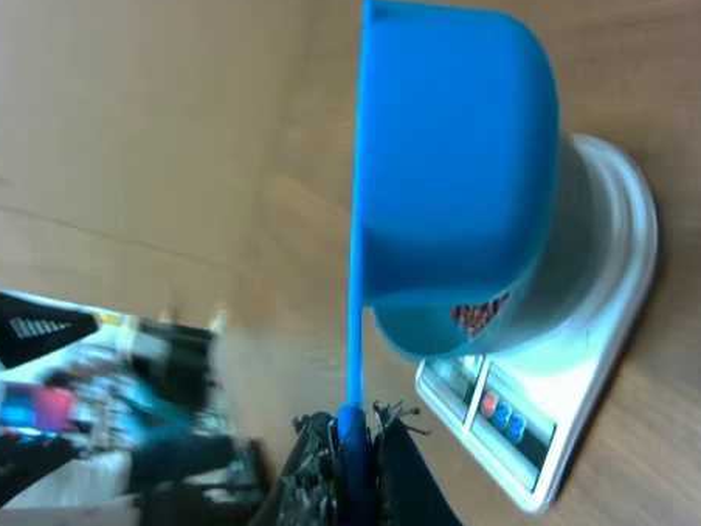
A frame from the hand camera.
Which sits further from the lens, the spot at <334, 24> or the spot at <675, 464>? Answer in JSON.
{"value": "spot at <334, 24>"}
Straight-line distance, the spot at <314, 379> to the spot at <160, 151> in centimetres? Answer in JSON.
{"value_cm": 60.9}
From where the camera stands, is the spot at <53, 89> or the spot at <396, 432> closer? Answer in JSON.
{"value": "spot at <396, 432>"}
